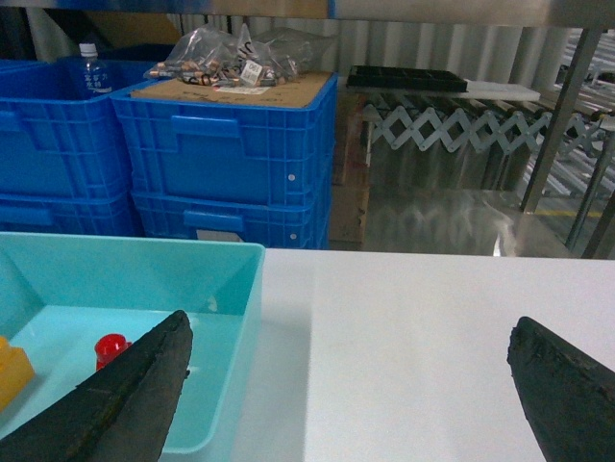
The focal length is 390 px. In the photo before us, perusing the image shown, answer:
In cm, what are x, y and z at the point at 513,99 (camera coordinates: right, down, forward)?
(83.9, -58.7, 158.5)

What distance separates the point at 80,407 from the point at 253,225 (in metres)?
0.59

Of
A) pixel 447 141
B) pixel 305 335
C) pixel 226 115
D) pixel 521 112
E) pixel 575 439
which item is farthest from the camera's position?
pixel 521 112

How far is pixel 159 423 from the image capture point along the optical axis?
0.08m

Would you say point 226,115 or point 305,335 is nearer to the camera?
point 305,335

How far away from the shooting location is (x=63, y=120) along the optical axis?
56.7cm

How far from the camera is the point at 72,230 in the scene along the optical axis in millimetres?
665

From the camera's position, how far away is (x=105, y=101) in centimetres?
58.4

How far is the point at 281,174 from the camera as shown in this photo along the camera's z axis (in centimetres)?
61.3

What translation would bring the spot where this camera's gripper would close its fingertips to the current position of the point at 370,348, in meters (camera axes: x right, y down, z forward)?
(0.059, 0.101, 0.341)

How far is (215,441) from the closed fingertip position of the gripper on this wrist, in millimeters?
187

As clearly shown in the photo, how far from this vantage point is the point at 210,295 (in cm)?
45.5

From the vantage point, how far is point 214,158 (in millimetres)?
613

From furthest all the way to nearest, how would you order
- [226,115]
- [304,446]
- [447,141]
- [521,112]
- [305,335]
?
[521,112], [447,141], [226,115], [305,335], [304,446]

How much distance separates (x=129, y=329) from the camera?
44.4cm

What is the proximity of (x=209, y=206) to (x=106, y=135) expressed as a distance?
190 millimetres

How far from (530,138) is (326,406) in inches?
59.11

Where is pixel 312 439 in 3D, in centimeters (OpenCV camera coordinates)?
(0.2, 17.8, 34.7)

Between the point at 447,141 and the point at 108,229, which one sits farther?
the point at 447,141

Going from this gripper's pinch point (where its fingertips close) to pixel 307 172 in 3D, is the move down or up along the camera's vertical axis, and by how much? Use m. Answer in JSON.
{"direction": "up", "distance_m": 0.135}

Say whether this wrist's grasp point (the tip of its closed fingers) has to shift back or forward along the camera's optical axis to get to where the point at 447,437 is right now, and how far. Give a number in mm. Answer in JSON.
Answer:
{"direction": "forward", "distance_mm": 251}

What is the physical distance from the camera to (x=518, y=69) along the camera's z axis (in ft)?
6.47

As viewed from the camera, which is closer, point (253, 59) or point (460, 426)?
point (460, 426)

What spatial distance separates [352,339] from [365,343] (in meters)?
0.02

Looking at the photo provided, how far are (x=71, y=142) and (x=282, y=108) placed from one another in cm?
32.4

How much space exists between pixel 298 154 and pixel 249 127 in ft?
0.27

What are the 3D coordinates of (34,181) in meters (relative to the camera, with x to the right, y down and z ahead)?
(-0.448, -0.097, 0.625)
